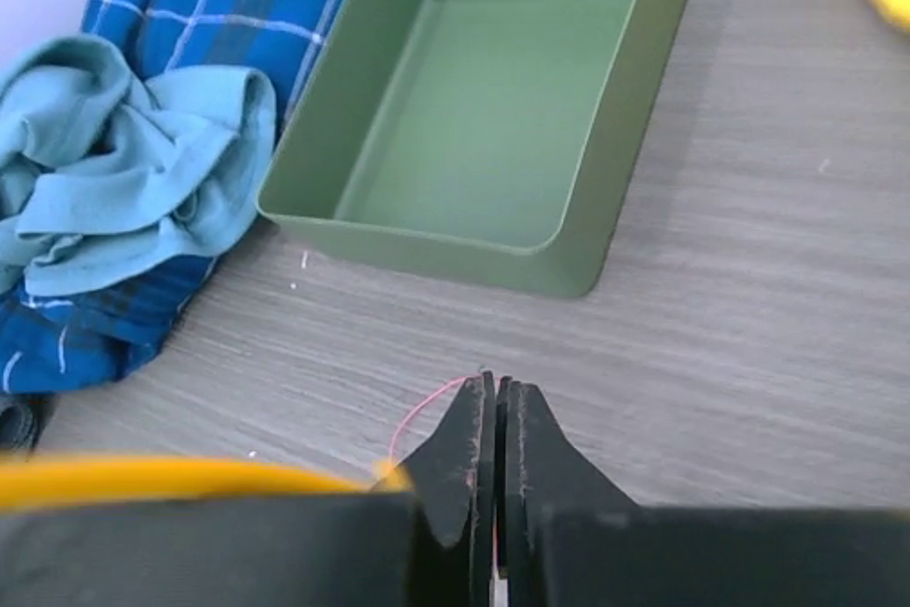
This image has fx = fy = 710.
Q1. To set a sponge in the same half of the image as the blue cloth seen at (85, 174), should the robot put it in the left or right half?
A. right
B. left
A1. B

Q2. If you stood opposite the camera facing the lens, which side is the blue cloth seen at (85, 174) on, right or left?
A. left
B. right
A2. B

